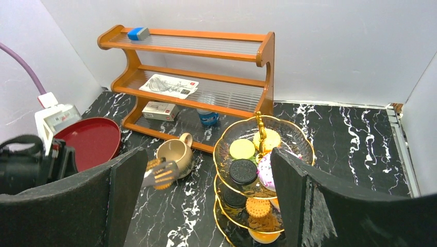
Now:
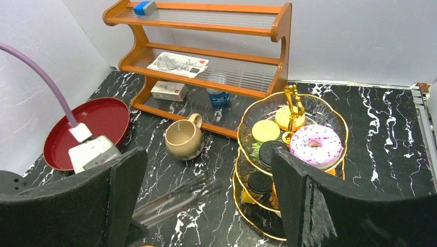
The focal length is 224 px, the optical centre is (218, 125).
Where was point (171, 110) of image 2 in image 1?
[162, 130]
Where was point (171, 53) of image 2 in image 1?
[162, 75]
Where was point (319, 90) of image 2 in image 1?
[303, 110]
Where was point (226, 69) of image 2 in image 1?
[215, 90]
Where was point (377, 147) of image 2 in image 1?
[359, 164]
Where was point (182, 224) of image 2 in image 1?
[172, 243]
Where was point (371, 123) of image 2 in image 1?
[352, 141]
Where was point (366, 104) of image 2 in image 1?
[346, 122]
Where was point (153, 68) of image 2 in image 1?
[145, 89]
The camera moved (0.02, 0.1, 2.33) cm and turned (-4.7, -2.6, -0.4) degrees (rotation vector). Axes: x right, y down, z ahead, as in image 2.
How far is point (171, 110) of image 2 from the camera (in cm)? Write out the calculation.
Match in image 1: (162, 130)
Lens distortion: small
With the camera's turn undone = (162, 130) rotated by (4.7, 2.6, 0.4) degrees = (173, 111)
Shift in x = 173 - 171 = 2 px, too small to triangulate
Estimated depth ≈ 76.1 cm
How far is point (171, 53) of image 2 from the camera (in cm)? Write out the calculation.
Match in image 1: (162, 75)
Lens distortion: small
With the camera's turn undone = (162, 75) rotated by (4.7, 2.6, 0.4) degrees = (172, 56)
Shift in y = 56 - 53 = 3 px, too small to triangulate
Estimated depth ≈ 69.8 cm
